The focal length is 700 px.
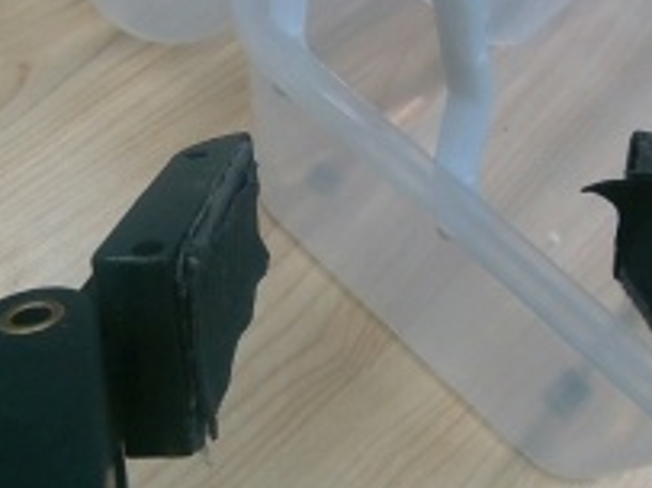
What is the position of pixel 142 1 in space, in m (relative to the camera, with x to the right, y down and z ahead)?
(-0.075, -0.101, 0.291)

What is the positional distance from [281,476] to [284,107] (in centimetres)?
11.5

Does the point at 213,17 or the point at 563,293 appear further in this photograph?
the point at 213,17

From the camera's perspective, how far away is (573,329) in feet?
0.491

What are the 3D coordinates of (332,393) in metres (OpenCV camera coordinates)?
(0.003, 0.050, 0.238)

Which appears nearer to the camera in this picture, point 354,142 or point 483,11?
point 483,11

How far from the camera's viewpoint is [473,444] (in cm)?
23.4

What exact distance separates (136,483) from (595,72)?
251 mm

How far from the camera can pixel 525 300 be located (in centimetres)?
15.6

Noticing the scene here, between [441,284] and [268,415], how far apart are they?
0.233 ft

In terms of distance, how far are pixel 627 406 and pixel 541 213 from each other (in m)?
0.117

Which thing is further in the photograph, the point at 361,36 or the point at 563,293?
the point at 361,36

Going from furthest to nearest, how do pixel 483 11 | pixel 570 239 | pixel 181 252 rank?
pixel 570 239 → pixel 483 11 → pixel 181 252

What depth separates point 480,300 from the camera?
210 mm

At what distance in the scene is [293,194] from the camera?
0.823 ft

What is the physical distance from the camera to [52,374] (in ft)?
0.223

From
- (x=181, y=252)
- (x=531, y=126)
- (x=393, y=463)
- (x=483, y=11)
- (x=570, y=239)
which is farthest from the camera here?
(x=531, y=126)

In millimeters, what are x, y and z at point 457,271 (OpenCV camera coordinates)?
(41, 8, 214)

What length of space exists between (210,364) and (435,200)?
0.285 ft

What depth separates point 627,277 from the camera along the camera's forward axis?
0.109 metres

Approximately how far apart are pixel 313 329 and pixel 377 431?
41 mm

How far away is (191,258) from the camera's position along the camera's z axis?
80 millimetres

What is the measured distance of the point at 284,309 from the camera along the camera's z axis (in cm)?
24.9
